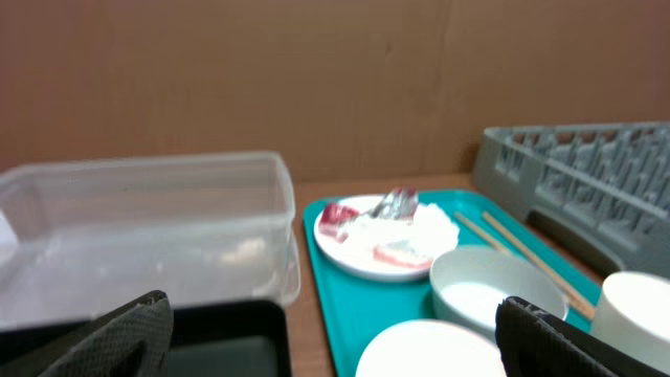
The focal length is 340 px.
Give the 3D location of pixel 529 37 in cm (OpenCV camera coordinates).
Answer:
(35.0, -27.7, 61.1)

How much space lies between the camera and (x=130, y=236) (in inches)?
17.89

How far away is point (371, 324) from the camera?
13.13 inches

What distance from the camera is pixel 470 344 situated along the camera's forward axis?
0.857 feet

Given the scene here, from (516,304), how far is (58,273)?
0.472 metres

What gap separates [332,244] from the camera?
0.421 meters

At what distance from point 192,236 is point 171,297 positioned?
0.385 ft

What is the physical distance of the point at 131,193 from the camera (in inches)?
17.52

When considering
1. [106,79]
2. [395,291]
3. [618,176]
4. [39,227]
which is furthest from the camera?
[618,176]

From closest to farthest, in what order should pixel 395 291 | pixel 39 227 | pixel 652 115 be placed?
pixel 395 291 → pixel 39 227 → pixel 652 115

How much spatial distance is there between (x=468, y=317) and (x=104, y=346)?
0.901 feet

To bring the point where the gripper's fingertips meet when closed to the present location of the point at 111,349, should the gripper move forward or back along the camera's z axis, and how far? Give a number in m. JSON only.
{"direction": "back", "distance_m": 0.025}

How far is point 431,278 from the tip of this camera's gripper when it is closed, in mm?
252

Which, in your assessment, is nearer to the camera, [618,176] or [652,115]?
[618,176]

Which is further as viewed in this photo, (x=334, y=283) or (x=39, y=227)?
(x=39, y=227)

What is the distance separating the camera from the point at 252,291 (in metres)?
0.362

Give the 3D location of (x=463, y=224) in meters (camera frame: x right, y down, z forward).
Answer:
(0.190, 0.052, 0.510)

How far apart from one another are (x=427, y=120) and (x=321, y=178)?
227mm

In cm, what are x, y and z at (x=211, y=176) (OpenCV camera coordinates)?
(-16.8, -1.8, 45.9)

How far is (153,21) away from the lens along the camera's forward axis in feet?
1.614

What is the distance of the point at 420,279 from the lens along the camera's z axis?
39.3cm

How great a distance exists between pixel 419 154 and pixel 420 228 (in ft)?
0.827

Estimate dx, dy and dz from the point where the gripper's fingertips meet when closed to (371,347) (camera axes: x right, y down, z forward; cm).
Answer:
(2.7, 8.4, 15.8)

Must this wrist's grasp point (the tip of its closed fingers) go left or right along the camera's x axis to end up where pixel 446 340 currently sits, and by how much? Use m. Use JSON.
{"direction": "right", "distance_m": 0.087}

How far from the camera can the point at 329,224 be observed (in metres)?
0.444

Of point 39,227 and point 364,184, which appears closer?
point 39,227

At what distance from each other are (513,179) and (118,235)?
1.952 feet
